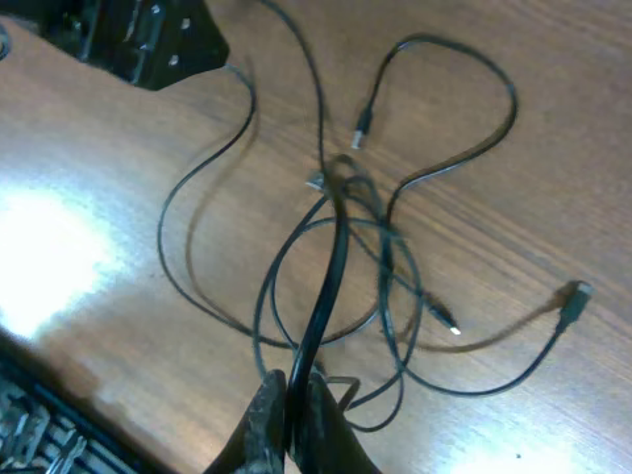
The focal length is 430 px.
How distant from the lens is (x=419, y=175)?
34.2cm

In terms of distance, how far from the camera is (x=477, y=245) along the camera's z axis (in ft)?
1.096

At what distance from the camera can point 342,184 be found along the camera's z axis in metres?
0.355

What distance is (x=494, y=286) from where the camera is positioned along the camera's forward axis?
13.09 inches

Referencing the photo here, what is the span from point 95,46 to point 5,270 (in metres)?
0.331

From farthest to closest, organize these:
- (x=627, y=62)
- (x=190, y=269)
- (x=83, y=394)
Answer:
1. (x=83, y=394)
2. (x=190, y=269)
3. (x=627, y=62)

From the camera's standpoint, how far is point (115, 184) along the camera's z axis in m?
0.402

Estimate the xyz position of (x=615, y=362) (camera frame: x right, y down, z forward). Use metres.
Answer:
(0.217, 0.091, 0.316)

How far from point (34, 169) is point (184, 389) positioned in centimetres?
27.0

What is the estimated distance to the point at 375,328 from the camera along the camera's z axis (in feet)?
1.159

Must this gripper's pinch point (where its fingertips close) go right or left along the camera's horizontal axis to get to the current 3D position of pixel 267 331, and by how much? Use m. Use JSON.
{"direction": "left", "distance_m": 0.038}

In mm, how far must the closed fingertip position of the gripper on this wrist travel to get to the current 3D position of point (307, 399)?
17

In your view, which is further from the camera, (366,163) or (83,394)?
(83,394)

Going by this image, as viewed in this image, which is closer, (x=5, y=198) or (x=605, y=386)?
(x=605, y=386)

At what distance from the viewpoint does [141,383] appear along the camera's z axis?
404 mm

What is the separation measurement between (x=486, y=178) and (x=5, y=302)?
0.484 m

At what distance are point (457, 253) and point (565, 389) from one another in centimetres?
12.7

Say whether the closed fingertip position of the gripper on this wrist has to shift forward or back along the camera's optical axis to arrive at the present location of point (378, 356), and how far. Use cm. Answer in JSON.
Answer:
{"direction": "forward", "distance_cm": 25.9}

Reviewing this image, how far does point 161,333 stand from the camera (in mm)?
398

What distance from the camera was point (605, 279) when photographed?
316 mm

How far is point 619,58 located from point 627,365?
22.0cm

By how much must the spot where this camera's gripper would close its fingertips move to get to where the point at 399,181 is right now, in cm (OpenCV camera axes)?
(7.0, -7.9, 25.0)

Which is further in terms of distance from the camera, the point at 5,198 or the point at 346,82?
the point at 5,198

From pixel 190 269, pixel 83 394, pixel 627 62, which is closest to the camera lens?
pixel 627 62

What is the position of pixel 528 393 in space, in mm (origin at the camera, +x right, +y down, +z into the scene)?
(161, 119, 330)

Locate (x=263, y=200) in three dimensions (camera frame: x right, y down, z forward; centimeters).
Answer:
(-4.5, -3.2, 37.0)

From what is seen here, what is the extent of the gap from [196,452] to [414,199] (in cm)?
30.3
